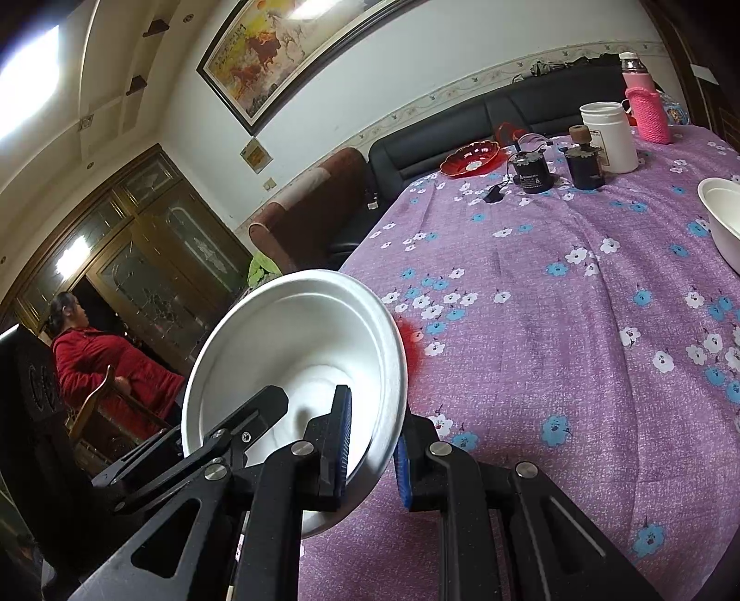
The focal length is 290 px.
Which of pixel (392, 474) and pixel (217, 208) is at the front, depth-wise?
pixel (392, 474)
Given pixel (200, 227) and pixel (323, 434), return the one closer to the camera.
pixel (323, 434)
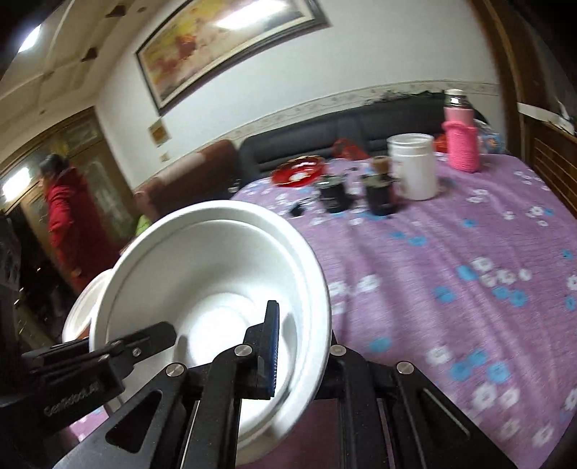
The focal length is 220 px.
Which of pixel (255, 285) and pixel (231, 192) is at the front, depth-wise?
pixel (255, 285)
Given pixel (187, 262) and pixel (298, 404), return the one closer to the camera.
pixel (298, 404)
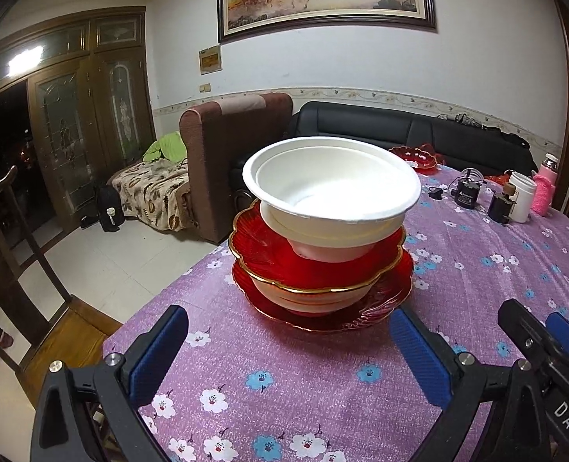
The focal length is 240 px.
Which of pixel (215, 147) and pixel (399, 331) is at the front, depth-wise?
pixel (399, 331)
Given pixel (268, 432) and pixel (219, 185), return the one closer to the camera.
pixel (268, 432)
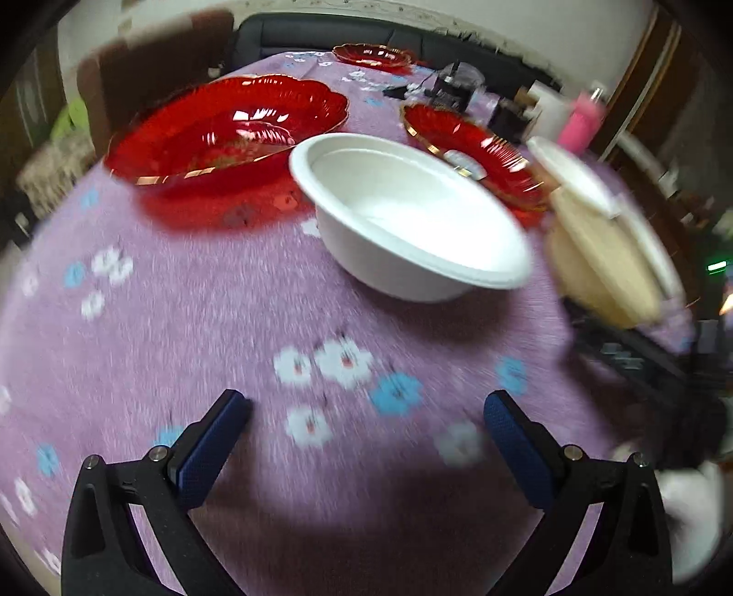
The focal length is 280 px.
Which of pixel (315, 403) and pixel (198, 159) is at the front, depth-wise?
pixel (315, 403)
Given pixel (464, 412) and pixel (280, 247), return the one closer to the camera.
pixel (464, 412)
